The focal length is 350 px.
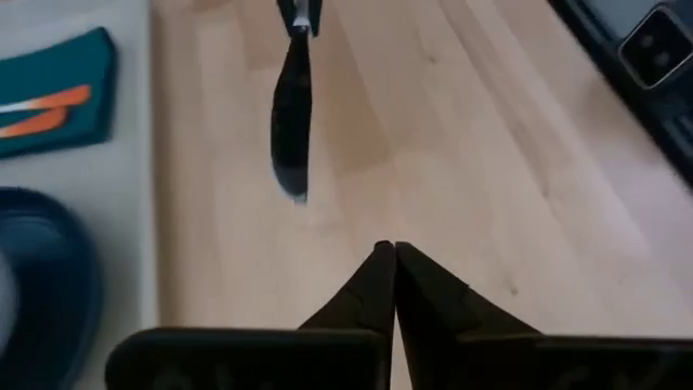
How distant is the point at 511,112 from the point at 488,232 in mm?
105

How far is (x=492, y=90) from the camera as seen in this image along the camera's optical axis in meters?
0.287

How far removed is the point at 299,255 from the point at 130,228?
0.133 meters

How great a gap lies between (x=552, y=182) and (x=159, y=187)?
11.78 inches

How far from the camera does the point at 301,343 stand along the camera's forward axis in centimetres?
3.5

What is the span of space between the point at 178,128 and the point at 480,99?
25.6 centimetres

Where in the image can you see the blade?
[290, 130]

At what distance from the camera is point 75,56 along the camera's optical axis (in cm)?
32.9

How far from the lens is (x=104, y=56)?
1.055 feet

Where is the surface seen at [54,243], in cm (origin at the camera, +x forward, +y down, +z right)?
(24.9, 3.2, -21.2)

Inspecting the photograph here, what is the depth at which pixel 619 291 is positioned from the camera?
0.712 ft

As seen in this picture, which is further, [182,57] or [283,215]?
[182,57]

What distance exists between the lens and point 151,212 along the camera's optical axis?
24.8 centimetres

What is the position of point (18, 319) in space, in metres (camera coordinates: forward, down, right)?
(0.231, 0.080, -0.220)

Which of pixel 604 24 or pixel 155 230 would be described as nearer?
pixel 155 230

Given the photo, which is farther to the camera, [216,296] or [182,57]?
[182,57]

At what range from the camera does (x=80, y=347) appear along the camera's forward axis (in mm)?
206

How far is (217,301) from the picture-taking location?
237 mm
